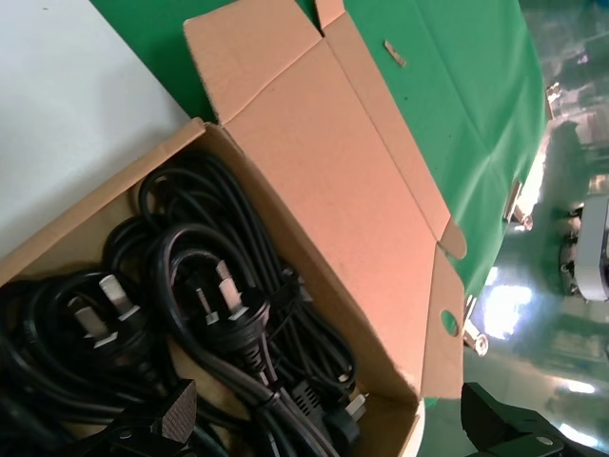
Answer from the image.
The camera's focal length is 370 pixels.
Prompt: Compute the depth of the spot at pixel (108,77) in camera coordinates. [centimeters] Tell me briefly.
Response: About 19.4 centimeters from the camera.

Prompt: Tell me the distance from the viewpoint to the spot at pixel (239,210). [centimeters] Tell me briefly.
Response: Close to 19.9 centimeters.

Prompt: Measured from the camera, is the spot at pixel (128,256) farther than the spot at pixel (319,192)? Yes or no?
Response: No

